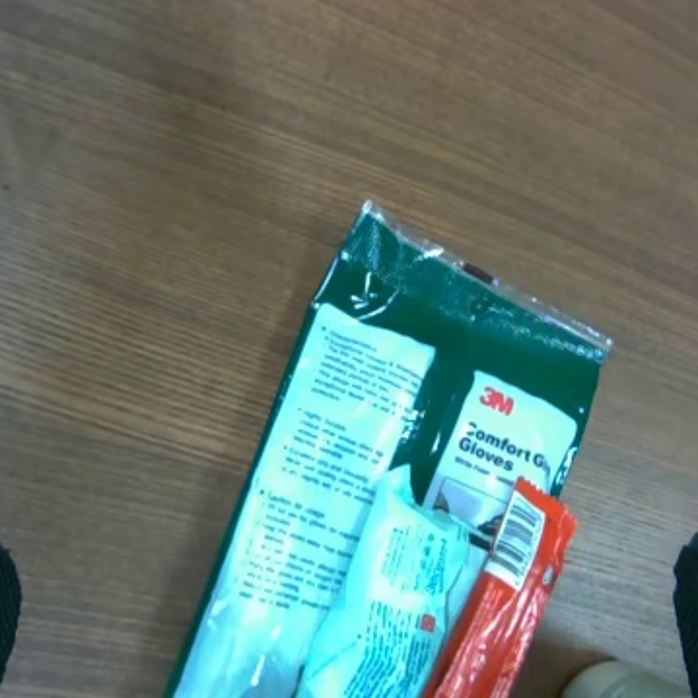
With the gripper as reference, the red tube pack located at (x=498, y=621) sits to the right.
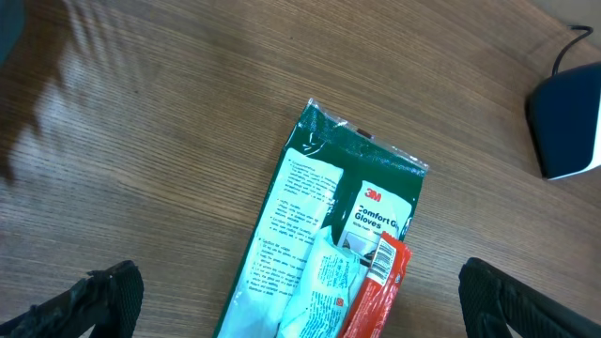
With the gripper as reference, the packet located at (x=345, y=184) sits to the right.
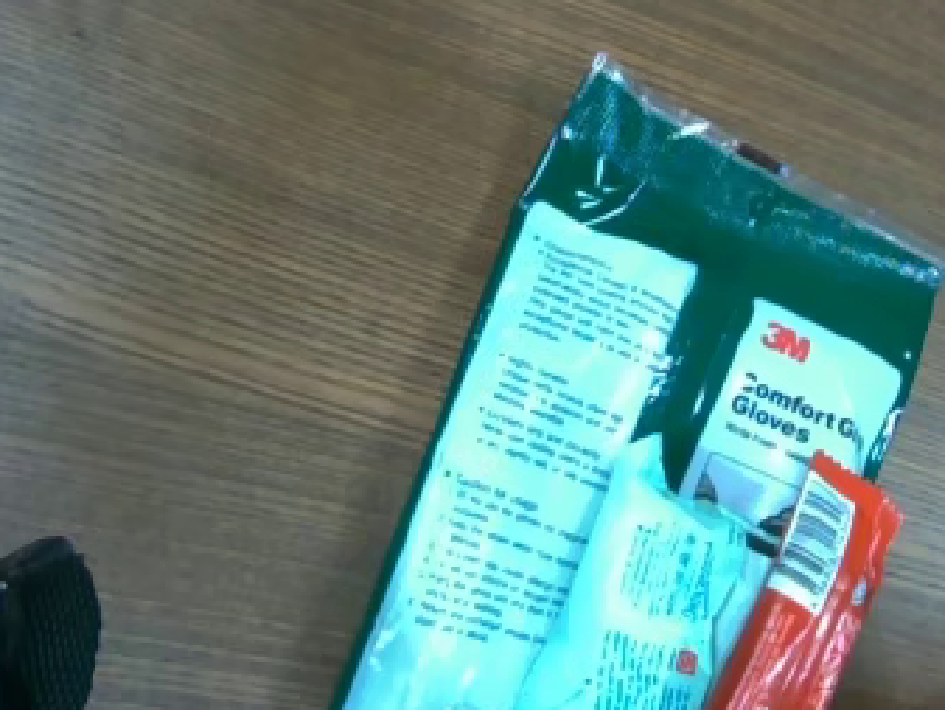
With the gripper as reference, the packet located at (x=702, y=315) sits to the right.
